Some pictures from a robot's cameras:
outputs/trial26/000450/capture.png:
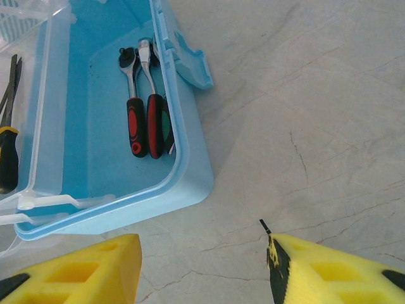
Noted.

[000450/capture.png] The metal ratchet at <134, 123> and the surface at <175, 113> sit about 9.7 cm from each other.
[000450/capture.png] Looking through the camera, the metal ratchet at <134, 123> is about 24.7 cm away.
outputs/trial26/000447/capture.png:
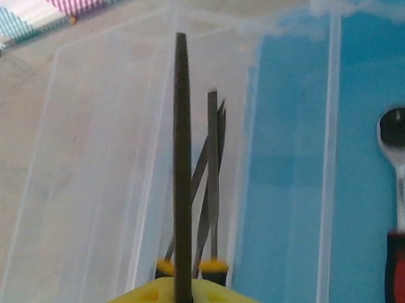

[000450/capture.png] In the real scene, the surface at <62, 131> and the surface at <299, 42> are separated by 21.9 cm, point to point.
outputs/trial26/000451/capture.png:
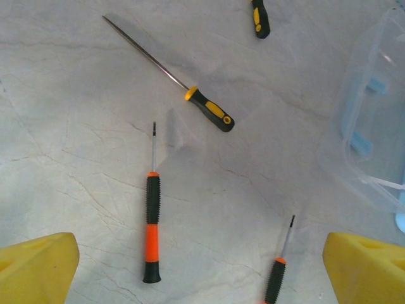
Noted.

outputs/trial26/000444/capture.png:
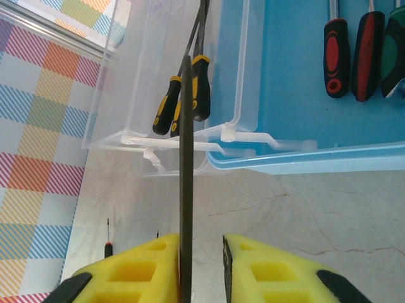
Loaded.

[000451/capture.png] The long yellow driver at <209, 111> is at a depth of 25.9 cm.
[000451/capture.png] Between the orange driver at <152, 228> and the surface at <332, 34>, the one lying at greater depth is the surface at <332, 34>.
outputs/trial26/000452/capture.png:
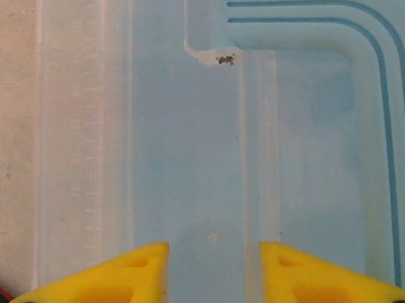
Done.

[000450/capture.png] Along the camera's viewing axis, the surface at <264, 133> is 20.9 cm out.
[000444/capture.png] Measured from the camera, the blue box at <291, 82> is 24.1 cm away.
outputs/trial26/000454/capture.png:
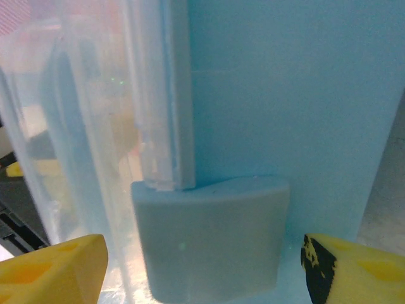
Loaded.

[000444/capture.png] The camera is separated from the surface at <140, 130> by 20.2 cm.
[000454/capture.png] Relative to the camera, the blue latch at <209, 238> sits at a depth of 8.9 cm.
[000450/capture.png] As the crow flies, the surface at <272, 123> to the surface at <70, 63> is 26.4 cm.
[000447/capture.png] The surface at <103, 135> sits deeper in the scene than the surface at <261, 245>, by 16.3 cm.
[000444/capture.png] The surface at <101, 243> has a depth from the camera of 49.3 cm.
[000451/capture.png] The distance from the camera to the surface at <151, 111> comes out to 24.8 cm.
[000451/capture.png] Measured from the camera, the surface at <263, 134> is 29.4 cm away.
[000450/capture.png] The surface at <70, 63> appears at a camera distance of 31.3 cm.
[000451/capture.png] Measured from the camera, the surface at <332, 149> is 33.2 cm away.
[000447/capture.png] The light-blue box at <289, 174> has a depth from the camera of 28.0 cm.
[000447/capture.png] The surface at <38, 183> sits 46.6 cm from the camera.
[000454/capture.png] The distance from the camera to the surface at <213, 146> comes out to 8.5 cm.
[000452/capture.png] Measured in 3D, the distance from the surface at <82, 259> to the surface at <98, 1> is 15.2 cm.
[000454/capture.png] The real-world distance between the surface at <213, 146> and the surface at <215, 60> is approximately 2.8 cm.
